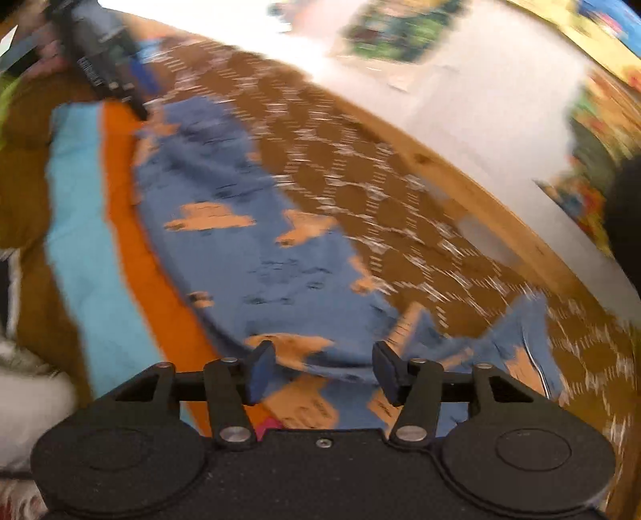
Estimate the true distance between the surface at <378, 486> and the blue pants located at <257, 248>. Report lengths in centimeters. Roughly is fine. 28
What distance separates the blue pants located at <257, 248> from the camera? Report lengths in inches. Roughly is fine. 12
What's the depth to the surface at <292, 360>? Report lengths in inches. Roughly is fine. 8
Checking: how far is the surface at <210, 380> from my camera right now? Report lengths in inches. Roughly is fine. 3
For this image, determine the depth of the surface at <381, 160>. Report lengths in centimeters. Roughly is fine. 53
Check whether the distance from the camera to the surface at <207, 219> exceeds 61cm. nope
